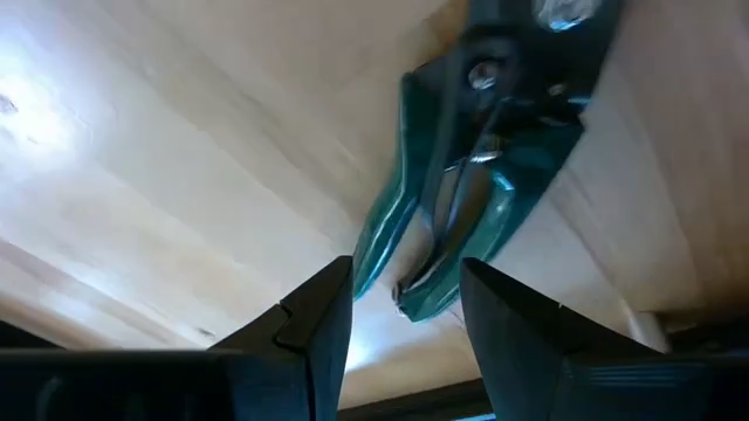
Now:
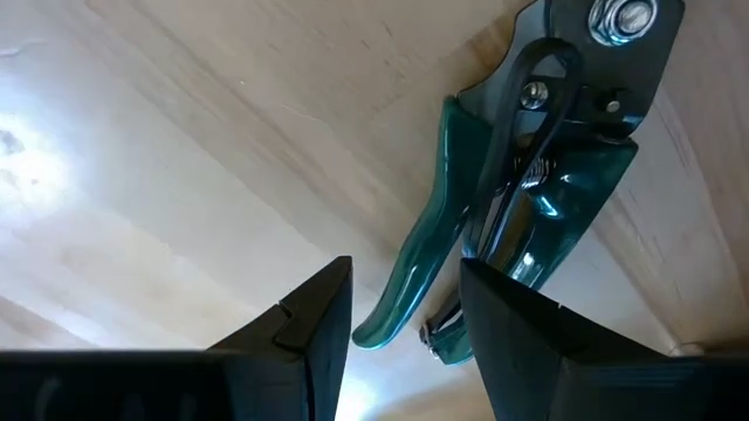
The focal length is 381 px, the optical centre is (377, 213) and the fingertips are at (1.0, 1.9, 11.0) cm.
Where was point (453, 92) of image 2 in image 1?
[411, 70]
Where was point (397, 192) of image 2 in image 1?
[363, 159]
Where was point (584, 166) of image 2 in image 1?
[531, 141]
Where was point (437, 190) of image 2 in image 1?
[397, 159]
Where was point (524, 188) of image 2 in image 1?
[479, 162]
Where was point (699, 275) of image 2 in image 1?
[651, 246]
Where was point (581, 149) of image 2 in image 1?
[530, 127]
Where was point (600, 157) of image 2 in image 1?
[549, 136]
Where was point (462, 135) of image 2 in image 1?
[419, 111]
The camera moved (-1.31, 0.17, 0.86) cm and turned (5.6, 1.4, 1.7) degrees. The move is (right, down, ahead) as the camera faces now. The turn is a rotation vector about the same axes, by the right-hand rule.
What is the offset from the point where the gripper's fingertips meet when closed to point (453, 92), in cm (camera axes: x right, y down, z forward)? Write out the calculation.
Same point in image 1: (411, 70)
Lens distortion: small
Corrected for the turn = (411, 70) rotated by (-5.6, -1.4, -1.7) degrees = (397, 111)
Parallax in x = 397 − 453 = -56 px
Pixels from centre = 397 − 377 = 20 px
Depth = (focal length × move right − pixels from centre × move ahead) / parallax = (381 × (-1.31) − 20 × 0.86) / (-56) = (-499.11 − 17.2) / (-56) = -516.31 / (-56) = 9.2 cm
Right of the camera = (x − centre x) × depth / focal length = (453 − 377) × 9.2 / 381 = 1.8 cm
Down from the camera = (y − centre y) × depth / focal length = (92 − 213) × 9.2 / 381 = -2.9 cm
Offset = (right, down, depth) − fingertips = (1.8, -2.9, 9.2) − (1.0, 1.9, 11.0) = (0.8, -4.8, -1.8) cm
Would the fingertips close on that exact spot? no
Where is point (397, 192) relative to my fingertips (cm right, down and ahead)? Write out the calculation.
Same point in image 1: (363, 159)
Lens distortion: small
Corrected for the turn = (363, 159) rotated by (-5.6, -1.4, -1.7) degrees = (353, 197)
Parallax in x = 353 − 397 = -44 px
Pixels from centre = 353 − 377 = -24 px
Depth = (focal length × move right − pixels from centre × move ahead) / parallax = (381 × (-1.31) − (-24) × 0.86) / (-44) = (-499.11 − (-20.64)) / (-44) = -478.47 / (-44) = 10.9 cm
Right of the camera = (x − centre x) × depth / focal length = (397 − 377) × 10.9 / 381 = 0.6 cm
Down from the camera = (y − centre y) × depth / focal length = (192 − 213) × 10.9 / 381 = -0.6 cm
Offset = (right, down, depth) − fingertips = (0.6, -0.6, 10.9) − (1.0, 1.9, 11.0) = (-0.4, -2.5, -0.1) cm
Would the fingertips close on that exact spot? no
